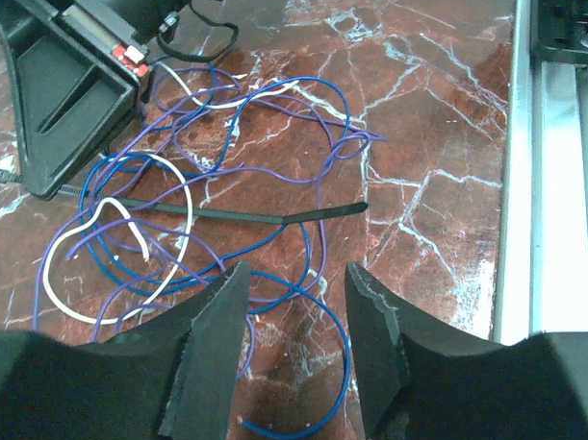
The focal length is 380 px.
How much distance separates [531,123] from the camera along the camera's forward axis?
0.240 m

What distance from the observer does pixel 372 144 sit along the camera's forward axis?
0.243 m

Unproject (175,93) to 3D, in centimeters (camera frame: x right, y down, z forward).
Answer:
(-8.9, -9.5, 28.4)

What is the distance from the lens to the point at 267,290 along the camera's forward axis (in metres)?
0.200

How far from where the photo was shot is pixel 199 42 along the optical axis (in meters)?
0.314

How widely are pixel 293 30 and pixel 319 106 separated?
93 mm

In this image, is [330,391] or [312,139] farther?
[312,139]

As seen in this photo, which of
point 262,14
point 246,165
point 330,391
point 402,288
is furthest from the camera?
point 262,14

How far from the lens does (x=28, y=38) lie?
20.1 cm

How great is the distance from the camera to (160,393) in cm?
6.2

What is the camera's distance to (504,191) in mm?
217

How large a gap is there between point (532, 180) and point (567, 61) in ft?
0.360

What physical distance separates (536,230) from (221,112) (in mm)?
212

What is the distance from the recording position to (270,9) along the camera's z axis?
0.329m

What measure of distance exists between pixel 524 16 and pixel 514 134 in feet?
0.418

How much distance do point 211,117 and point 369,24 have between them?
15.3 cm

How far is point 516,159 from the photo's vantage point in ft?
0.744

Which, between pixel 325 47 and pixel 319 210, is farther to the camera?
pixel 325 47

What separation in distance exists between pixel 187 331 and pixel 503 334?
16.2 cm

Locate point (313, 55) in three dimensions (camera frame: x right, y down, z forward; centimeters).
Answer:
(1.5, -12.8, 29.3)

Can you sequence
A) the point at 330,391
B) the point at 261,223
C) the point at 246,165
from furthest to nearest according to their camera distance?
the point at 246,165 > the point at 261,223 > the point at 330,391

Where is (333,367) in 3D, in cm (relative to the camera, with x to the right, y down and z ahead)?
(1.9, 7.0, 17.8)
